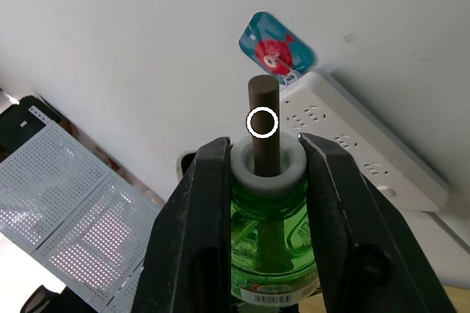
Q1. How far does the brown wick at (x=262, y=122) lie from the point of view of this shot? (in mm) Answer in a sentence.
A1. The z-distance from the camera to the brown wick at (x=262, y=122) is 79 millimeters.

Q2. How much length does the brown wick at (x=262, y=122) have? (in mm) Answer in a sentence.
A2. The longest side of the brown wick at (x=262, y=122) is approximately 26 millimeters.

